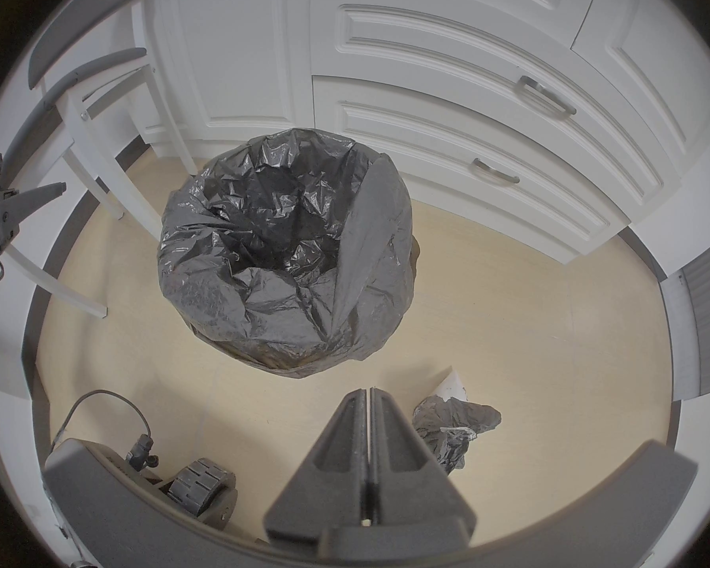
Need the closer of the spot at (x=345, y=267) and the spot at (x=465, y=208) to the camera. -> spot at (x=345, y=267)
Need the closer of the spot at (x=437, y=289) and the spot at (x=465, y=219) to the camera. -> spot at (x=437, y=289)
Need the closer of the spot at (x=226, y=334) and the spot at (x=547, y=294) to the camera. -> spot at (x=226, y=334)
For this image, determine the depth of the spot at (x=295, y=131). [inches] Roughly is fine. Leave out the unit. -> 7
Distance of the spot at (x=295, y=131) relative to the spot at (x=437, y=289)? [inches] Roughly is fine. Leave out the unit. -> 15
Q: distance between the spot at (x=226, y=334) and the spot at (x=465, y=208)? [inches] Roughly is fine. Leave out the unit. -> 22
